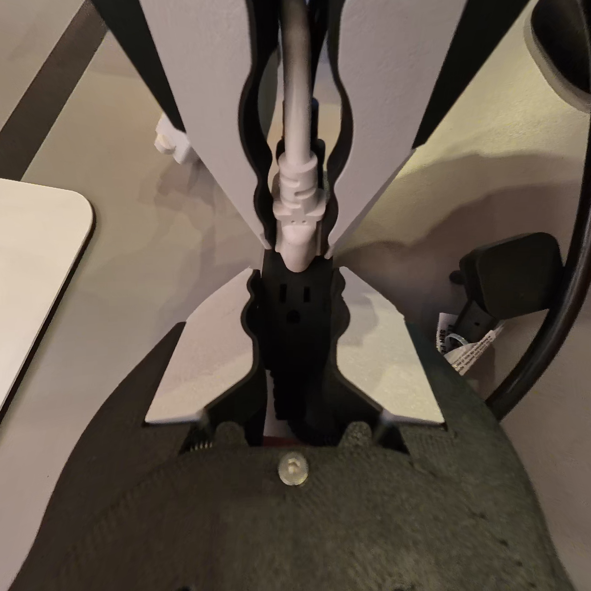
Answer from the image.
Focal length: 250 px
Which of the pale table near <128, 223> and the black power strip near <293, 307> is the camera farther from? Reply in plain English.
The pale table is deeper.
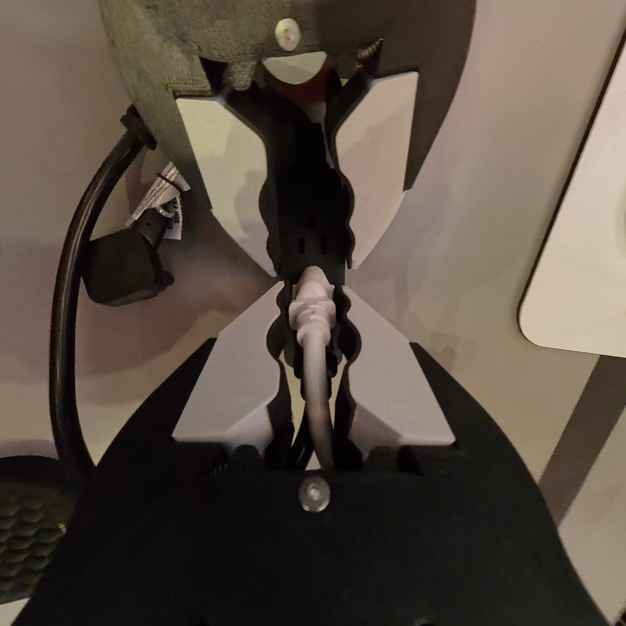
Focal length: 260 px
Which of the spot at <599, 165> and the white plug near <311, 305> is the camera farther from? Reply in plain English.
The spot at <599, 165> is deeper.
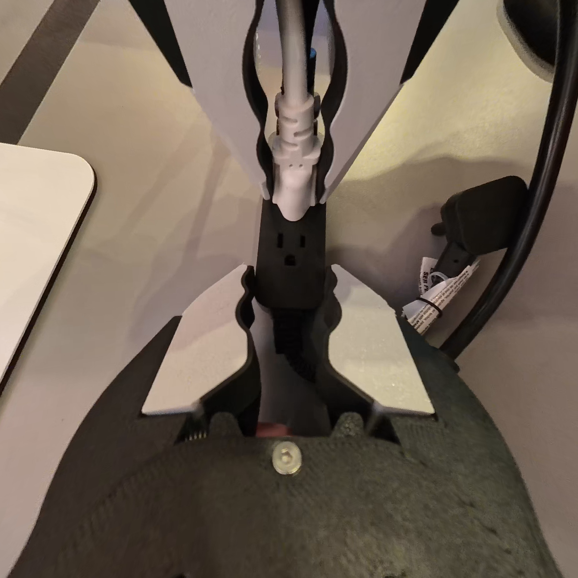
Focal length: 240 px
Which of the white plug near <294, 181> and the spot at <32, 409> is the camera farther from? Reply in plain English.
The spot at <32, 409> is deeper.
